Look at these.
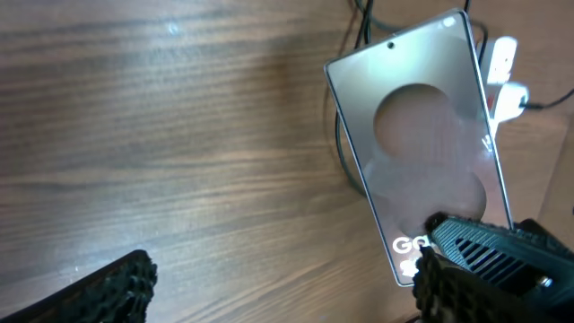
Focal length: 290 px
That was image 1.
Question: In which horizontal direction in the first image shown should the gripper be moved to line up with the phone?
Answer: Right

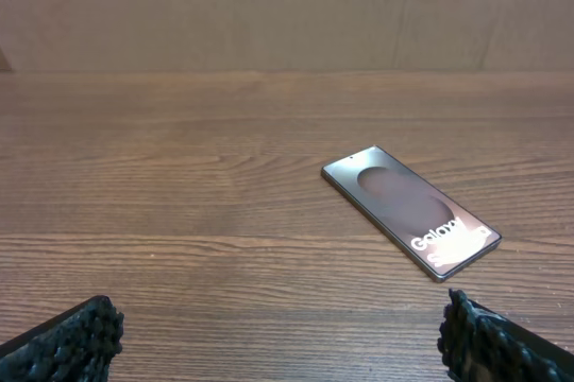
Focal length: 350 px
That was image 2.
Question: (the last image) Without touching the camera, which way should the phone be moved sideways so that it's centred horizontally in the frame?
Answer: Left

